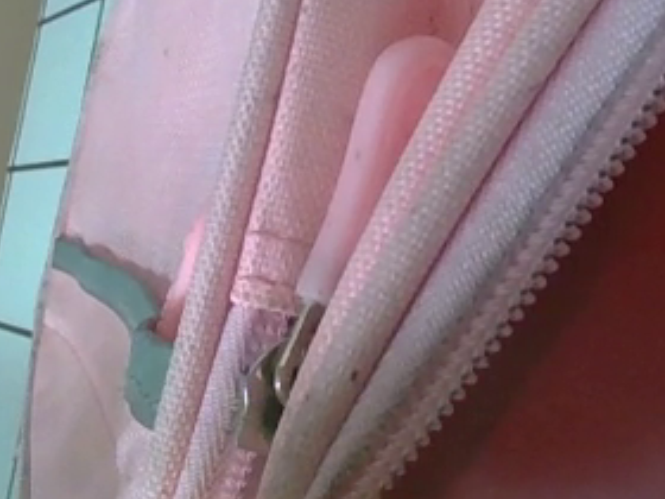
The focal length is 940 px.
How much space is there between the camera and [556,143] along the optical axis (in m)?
0.080

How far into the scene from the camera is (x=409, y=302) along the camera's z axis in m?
0.081

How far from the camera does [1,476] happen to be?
51.9 centimetres

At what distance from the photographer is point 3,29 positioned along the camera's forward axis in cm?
67.4

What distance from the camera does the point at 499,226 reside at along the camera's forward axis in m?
0.080

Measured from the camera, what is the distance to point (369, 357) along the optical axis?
80 millimetres

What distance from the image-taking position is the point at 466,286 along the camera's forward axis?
0.081 meters

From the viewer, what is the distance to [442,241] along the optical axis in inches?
3.17

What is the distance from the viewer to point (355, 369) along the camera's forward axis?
0.262ft
